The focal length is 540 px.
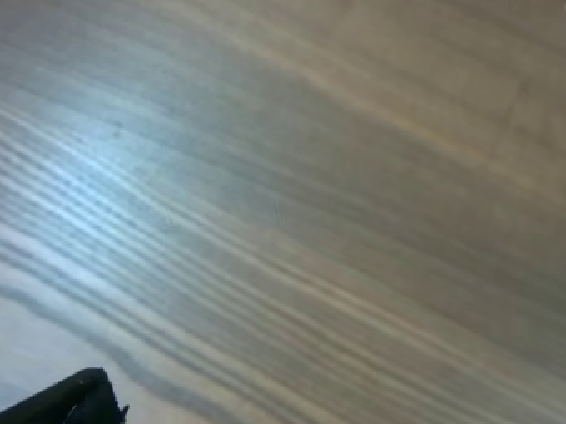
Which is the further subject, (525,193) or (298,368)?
(525,193)

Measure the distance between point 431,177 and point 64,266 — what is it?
0.860 feet

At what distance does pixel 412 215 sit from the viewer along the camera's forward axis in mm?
397

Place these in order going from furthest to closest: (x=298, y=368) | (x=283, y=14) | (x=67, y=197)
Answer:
(x=283, y=14)
(x=67, y=197)
(x=298, y=368)

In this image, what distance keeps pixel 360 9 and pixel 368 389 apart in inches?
12.11

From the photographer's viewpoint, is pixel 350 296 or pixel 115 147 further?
pixel 115 147

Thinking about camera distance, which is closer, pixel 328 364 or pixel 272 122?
pixel 328 364

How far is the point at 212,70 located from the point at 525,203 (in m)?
0.27

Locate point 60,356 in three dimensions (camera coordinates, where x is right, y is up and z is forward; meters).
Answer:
(-0.132, -0.088, 0.356)

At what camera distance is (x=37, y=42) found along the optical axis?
1.391 ft

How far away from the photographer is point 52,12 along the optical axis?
0.43m

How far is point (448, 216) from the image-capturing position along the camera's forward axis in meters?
0.40

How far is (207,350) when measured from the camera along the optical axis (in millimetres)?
360

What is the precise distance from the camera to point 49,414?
84 mm

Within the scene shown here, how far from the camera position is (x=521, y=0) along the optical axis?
0.47 m

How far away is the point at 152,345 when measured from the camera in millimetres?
360

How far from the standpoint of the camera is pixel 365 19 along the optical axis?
0.45 metres

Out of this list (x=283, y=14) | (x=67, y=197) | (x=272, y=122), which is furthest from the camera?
(x=283, y=14)

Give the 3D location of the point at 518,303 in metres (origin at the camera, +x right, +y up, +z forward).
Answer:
(0.175, -0.069, 0.380)

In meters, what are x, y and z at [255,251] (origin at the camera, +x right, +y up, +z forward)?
(-0.017, -0.027, 0.382)

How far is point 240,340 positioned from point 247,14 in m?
0.26

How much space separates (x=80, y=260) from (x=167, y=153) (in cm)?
9.1

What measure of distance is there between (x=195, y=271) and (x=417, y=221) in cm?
16.1
